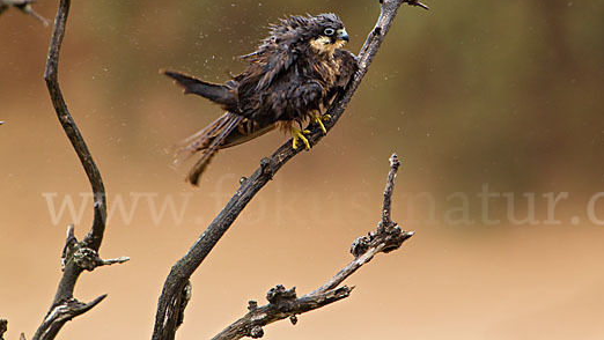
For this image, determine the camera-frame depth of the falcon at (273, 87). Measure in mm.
1899 mm, roughly.
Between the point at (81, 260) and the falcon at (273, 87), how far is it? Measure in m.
They're about 0.417 m apart.
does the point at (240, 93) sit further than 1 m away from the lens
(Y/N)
Y
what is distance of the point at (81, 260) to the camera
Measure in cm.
The camera is 190.2 cm from the point at (81, 260).
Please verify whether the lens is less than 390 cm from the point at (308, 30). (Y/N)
Y
